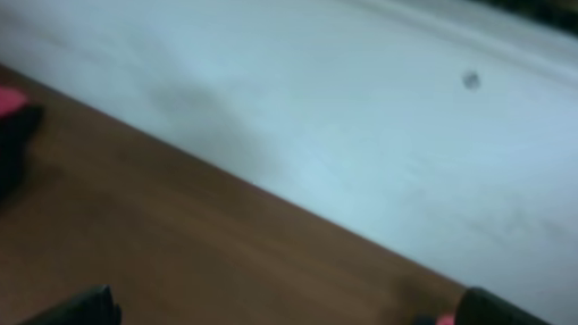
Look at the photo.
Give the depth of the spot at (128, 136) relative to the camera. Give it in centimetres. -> Looks like 70.2 centimetres.
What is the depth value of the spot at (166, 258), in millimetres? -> Its depth is about 551 millimetres.
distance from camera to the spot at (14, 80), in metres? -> I'd say 0.751 metres.
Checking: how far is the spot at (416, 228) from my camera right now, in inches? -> About 23.4 inches from the camera.
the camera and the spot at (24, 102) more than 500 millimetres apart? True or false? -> True.
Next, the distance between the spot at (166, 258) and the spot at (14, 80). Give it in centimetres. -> About 53.3 centimetres, straight-line.
